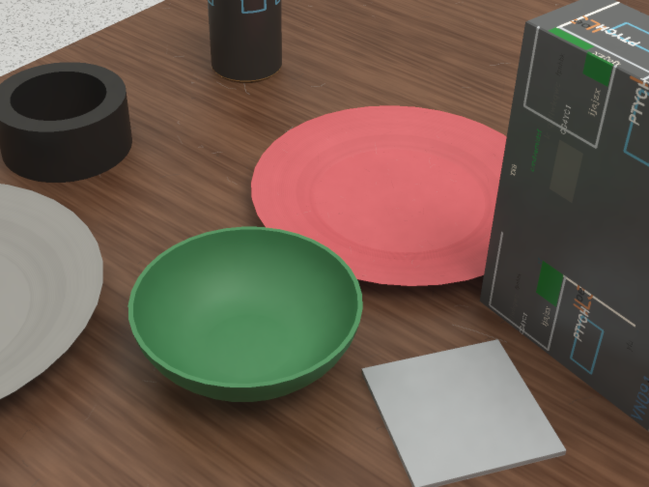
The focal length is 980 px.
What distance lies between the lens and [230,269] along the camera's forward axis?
0.67m

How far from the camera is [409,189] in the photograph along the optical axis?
76.6cm

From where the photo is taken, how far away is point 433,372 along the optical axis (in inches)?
24.31

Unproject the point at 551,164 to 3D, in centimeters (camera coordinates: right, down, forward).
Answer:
(13.2, -4.6, 56.6)

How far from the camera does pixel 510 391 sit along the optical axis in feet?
1.99

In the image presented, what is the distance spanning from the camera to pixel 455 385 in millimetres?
610

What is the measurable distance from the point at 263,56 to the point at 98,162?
19.3cm

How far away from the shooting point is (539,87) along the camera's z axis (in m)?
0.55

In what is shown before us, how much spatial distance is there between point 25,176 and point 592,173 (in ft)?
1.48

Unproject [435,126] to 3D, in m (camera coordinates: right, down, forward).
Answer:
(0.093, -0.099, 0.822)

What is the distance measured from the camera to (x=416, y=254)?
0.70 m

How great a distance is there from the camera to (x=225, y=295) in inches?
26.08

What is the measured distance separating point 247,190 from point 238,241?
111mm

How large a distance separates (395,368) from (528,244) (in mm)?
114

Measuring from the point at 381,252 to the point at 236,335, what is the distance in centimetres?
13.0

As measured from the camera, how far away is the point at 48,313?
644mm

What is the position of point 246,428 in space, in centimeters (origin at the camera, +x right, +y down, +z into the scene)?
(-4.7, 11.1, 58.5)
